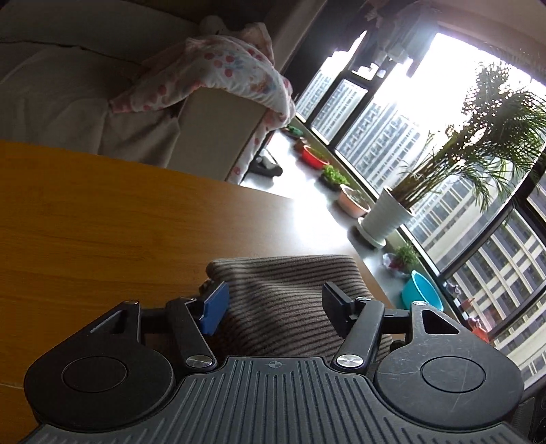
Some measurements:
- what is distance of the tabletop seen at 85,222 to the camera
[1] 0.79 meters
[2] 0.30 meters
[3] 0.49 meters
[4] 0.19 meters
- [4] 0.19 meters
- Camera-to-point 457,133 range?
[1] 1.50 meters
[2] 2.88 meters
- [1] 1.50 meters
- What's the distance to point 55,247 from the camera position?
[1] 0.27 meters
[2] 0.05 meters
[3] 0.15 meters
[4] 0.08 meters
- [3] 0.15 meters
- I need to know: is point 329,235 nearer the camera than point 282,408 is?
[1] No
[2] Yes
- [1] No
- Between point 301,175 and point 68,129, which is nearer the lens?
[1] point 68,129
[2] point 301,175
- [1] point 68,129
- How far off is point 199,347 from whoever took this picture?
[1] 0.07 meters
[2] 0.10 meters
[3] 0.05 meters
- [1] 0.07 meters
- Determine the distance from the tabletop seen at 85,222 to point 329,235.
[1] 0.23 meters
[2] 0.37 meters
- [2] 0.37 meters
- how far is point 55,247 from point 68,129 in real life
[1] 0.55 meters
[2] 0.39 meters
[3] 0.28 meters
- [1] 0.55 meters
